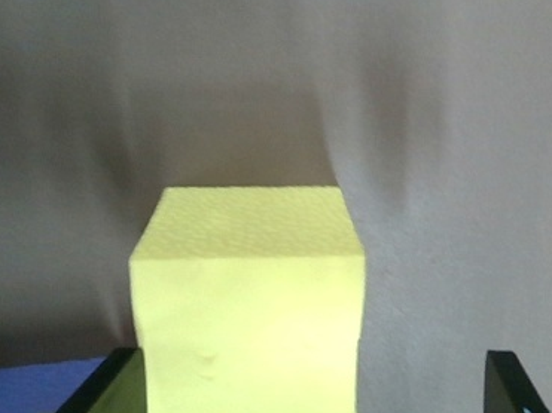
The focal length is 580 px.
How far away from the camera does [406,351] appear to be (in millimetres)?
228

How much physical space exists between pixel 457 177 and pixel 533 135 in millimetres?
32

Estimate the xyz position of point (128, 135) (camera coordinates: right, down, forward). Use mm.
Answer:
(-49, -24, 199)

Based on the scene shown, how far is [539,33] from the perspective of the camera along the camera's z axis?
7.36 inches

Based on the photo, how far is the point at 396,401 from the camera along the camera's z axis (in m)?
0.235

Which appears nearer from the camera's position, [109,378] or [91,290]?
[109,378]

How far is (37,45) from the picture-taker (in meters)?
0.189

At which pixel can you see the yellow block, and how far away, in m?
(247, 320), 0.152 m

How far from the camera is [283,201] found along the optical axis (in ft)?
0.624

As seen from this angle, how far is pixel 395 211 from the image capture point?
8.19 inches

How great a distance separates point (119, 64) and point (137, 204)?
0.157ft

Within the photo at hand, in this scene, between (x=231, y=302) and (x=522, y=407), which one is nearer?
(x=522, y=407)

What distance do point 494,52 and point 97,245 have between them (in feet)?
0.506

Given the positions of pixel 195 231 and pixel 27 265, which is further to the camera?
pixel 27 265

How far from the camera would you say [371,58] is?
0.190m

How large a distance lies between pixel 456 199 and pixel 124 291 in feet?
0.410

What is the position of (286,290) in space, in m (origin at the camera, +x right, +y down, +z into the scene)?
(0.003, 0.021, 0.149)

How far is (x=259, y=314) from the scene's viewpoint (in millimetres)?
151
